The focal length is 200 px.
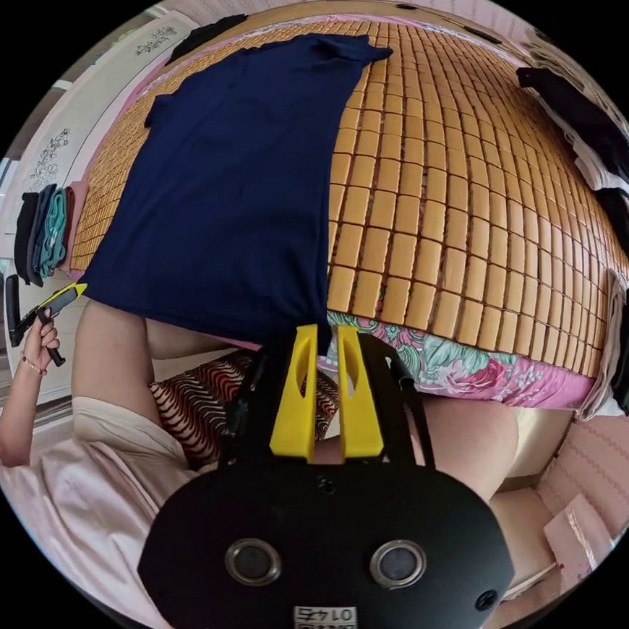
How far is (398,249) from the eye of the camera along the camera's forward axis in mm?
162

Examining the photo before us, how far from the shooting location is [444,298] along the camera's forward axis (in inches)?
6.08

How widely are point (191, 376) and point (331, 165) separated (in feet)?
1.317

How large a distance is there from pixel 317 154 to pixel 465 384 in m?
0.273

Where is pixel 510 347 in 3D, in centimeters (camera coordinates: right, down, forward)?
(19.0, 2.9, 13.9)

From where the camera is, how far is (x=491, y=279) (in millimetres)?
143

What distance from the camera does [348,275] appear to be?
6.81 inches

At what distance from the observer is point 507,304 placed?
139 millimetres

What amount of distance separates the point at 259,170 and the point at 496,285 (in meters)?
0.254

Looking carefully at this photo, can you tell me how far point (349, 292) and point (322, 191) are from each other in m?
0.094

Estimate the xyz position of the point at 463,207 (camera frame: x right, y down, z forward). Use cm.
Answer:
(13.9, -10.5, 14.6)

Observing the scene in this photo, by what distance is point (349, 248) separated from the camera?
0.172 m

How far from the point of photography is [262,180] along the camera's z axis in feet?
0.563

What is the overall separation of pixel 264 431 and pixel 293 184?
0.627 ft

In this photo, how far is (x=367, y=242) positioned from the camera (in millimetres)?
169

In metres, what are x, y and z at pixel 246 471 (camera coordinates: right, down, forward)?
(-0.020, 0.043, 0.044)

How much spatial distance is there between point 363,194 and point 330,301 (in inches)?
4.13

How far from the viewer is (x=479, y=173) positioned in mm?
138
